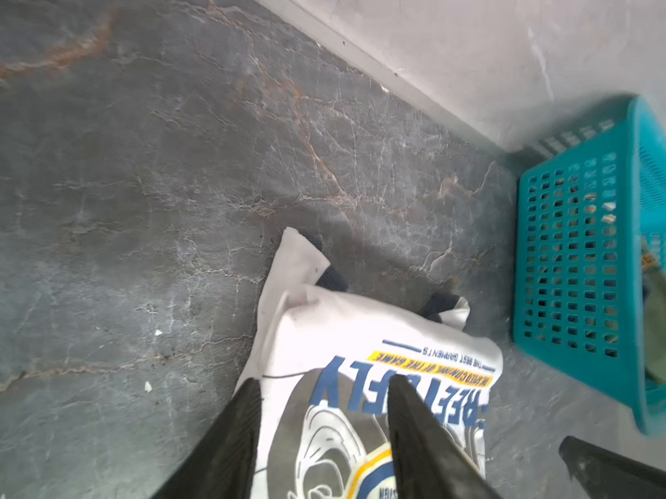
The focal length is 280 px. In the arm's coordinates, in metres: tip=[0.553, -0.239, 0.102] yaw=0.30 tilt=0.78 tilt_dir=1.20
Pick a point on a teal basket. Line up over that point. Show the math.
Teal basket: at (575, 259)
Where the gripper would land: (274, 366)
Offset right in the image ≈ 0.283 m
Offset up in the image ≈ 0.051 m
Image right, in the arm's axes = (cos(yaw), sin(yaw)) = (cos(0.30), sin(0.30)) = (0.955, 0.296)
Image up, in the arm's axes = (-sin(yaw), cos(yaw)) = (-0.296, 0.955)
Move = offset right × image right + offset up × image up = 0.283 × (0.955, 0.296) + 0.051 × (-0.296, 0.955) = (0.255, 0.132) m
New position = tip + move = (0.553, -0.239) + (0.255, 0.132) = (0.808, -0.107) m
Length of the move = √(0.255² + 0.132²) = 0.287 m
Lined up to begin with (within 0.02 m)? 0.287 ≥ 0.02, so no
